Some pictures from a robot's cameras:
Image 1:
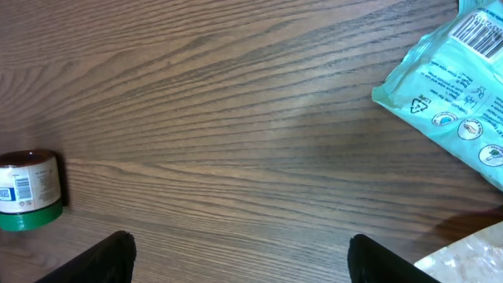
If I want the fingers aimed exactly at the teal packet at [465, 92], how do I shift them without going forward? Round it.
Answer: Shift it 13 cm to the right and 4 cm up.
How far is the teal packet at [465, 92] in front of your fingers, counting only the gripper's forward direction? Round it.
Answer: 8 cm in the pointing direction.
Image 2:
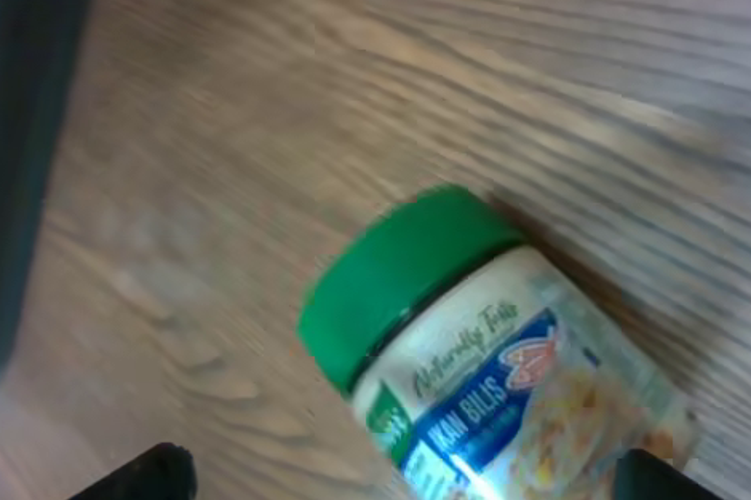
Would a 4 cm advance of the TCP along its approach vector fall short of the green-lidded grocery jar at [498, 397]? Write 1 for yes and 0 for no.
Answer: 0
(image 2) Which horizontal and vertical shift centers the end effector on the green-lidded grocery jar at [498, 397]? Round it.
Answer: Needs 2 cm to the right and 0 cm up to point at the green-lidded grocery jar at [498, 397].
